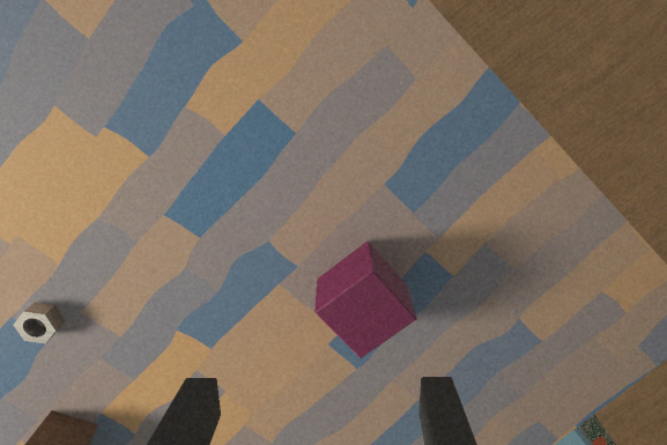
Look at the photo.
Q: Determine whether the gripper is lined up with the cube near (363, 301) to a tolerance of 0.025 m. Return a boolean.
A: false
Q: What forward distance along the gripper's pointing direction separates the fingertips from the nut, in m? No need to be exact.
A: 0.14 m
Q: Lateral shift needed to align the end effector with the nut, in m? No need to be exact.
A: left by 0.17 m
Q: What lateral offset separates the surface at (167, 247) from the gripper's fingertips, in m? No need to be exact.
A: left by 0.10 m
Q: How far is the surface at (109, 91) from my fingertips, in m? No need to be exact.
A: 0.19 m
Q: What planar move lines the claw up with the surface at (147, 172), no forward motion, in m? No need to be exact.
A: left by 0.10 m, then up by 0.02 m
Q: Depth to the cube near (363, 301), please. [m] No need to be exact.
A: 0.23 m
